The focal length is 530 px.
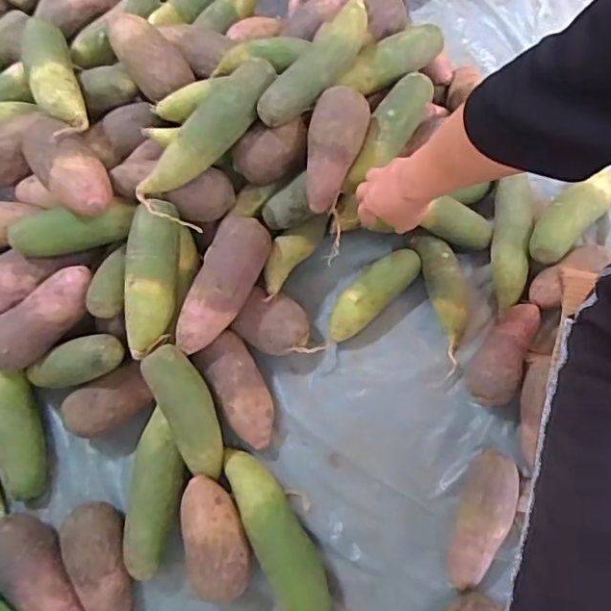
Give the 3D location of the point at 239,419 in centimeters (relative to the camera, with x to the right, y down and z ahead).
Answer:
(-7.8, 13.9, 67.1)

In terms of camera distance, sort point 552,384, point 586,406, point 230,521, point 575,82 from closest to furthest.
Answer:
point 575,82 → point 586,406 → point 552,384 → point 230,521

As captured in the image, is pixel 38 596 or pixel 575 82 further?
pixel 38 596

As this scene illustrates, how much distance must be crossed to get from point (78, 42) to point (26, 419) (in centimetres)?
55.2

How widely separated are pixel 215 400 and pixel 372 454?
0.690ft

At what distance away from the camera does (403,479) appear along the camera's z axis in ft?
2.18

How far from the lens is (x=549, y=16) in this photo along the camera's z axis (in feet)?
2.90

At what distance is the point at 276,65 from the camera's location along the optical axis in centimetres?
70.7

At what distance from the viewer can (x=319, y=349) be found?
2.315 feet

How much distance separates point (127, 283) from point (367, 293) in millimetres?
293

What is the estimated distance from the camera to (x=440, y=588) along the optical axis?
0.61m

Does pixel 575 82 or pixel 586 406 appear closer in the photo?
pixel 575 82

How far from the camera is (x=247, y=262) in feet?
2.14

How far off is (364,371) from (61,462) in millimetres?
413

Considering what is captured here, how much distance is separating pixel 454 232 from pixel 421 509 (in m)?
0.36

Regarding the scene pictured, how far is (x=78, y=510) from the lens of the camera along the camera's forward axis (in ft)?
2.17

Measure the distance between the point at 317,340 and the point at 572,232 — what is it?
36.9 centimetres

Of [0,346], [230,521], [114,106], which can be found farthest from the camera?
[114,106]

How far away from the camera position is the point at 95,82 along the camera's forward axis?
30.46 inches

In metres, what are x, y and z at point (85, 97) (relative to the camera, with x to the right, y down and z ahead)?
(-0.294, -0.283, 0.765)

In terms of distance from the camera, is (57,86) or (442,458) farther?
(57,86)

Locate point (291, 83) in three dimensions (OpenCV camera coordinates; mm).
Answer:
(-14, -266, 643)

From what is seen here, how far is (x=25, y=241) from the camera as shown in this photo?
711mm
